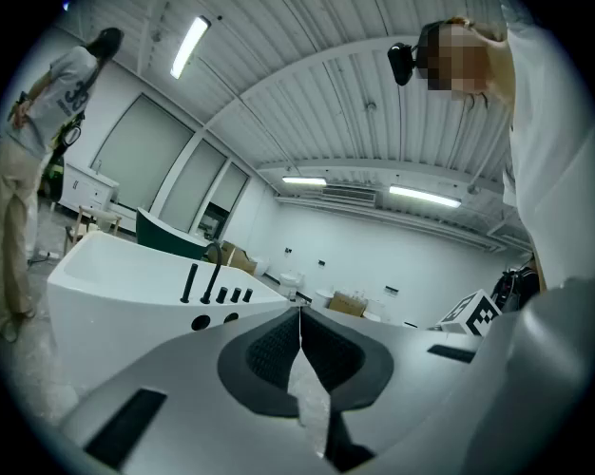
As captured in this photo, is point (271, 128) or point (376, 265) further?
point (376, 265)

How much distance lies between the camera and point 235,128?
2520 mm

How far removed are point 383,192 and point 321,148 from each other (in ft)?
5.335

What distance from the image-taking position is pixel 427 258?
2558 millimetres

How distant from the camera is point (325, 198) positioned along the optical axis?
3.570 metres

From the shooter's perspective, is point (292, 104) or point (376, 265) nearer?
point (292, 104)

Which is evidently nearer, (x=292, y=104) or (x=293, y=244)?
(x=292, y=104)

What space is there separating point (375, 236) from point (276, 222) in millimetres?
3123

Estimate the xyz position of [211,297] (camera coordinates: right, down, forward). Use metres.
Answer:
(-0.487, 0.343, 0.711)

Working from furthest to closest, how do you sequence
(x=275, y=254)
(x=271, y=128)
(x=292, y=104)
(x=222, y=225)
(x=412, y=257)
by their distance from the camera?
(x=275, y=254) > (x=222, y=225) > (x=412, y=257) > (x=271, y=128) > (x=292, y=104)

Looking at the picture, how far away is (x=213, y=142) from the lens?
2791mm

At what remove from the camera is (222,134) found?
2.696m

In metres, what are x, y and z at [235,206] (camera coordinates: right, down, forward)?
(-1.763, -0.876, 3.838)

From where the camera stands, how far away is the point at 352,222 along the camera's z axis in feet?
11.881

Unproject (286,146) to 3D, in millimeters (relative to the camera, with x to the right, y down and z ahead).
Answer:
(-227, -1875, 2666)

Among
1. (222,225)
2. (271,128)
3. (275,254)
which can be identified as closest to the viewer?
(271,128)

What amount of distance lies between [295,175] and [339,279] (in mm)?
2899

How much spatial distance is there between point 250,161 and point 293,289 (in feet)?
11.553

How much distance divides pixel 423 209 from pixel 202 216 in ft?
17.565

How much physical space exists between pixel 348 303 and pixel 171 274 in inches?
101.12

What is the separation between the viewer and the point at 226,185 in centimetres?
356.4

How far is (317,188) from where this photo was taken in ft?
12.643

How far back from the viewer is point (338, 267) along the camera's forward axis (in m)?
3.473
